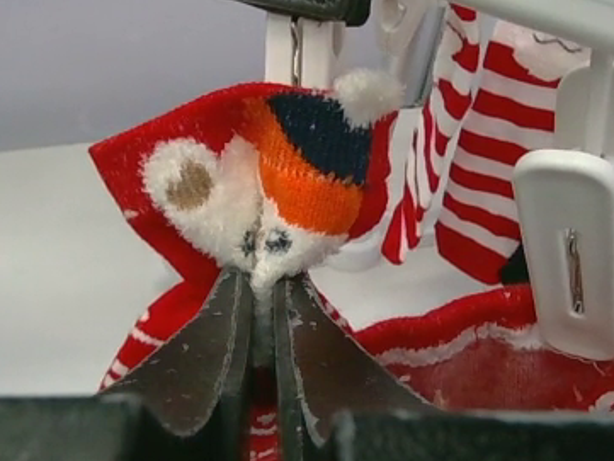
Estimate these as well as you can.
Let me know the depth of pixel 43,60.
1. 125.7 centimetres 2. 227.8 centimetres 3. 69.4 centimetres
3

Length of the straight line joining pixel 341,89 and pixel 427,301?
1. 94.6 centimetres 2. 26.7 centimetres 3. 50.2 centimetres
3

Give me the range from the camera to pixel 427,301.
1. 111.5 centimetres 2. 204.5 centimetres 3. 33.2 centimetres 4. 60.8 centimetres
4

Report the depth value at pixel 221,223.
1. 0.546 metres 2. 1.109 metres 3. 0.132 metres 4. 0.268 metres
3

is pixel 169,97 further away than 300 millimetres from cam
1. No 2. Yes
2

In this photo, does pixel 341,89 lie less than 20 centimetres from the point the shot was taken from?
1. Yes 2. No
1

